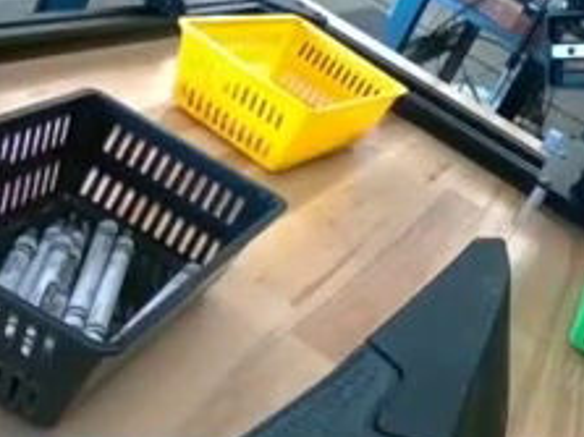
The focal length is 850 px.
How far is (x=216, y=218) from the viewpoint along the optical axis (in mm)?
429

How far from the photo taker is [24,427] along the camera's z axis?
1.080 feet

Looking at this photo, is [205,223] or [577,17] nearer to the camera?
[205,223]

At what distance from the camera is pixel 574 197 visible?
0.719 m

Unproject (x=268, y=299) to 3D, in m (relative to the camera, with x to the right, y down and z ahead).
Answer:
(-0.009, 0.040, 0.451)

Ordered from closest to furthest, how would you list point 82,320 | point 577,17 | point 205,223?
point 82,320 → point 205,223 → point 577,17

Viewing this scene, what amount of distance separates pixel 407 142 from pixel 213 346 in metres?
0.361

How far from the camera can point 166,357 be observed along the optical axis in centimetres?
38.6

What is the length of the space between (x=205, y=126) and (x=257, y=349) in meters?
0.211

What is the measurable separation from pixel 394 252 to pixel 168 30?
270 mm

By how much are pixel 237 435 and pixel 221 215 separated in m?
0.110

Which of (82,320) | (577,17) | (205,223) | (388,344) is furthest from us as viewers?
(577,17)

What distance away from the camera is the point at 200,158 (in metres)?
0.428

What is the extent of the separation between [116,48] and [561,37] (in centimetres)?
31.3

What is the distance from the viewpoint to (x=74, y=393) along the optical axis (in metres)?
0.319

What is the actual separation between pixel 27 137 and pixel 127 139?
0.163ft

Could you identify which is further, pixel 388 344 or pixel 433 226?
pixel 433 226

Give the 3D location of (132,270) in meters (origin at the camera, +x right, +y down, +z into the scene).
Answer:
(-0.069, 0.023, 0.419)

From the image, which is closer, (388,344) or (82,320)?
(388,344)

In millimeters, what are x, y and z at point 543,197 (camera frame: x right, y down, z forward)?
(221, -17, 729)

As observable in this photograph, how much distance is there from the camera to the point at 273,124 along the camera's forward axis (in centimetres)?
54.9

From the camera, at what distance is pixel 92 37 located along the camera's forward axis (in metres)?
0.611

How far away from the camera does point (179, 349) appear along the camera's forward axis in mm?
393
